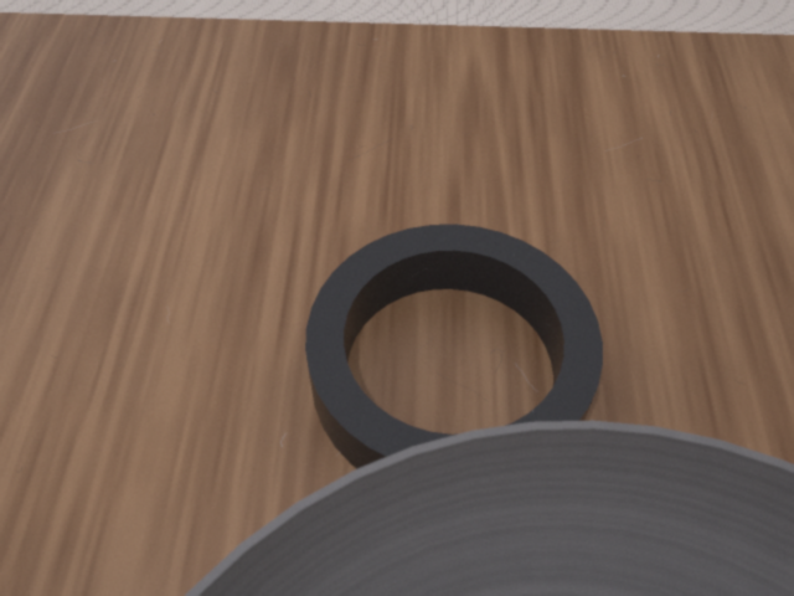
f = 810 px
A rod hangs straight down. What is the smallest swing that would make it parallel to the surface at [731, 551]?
29°
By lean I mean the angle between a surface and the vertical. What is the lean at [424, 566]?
29°
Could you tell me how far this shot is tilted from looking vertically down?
37°
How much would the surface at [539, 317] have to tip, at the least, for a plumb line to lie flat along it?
0°
